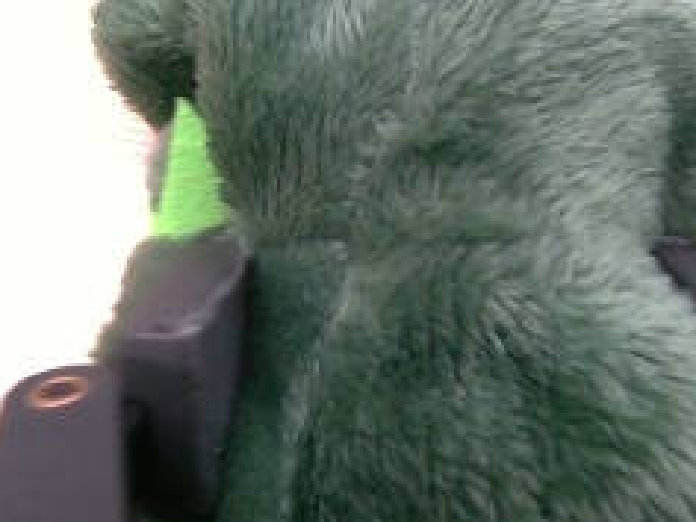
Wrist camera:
distance from camera to the dark green fur at (x=452, y=175), in m? Leave out the unit.

0.071

Which object lies further away from the lens, the surface at (x=178, y=470) or the surface at (x=89, y=54)?

surface at (x=89, y=54)

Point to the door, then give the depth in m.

Not in view

which of the surface at (x=193, y=39) and the surface at (x=376, y=387) does the camera see from farther away

surface at (x=193, y=39)

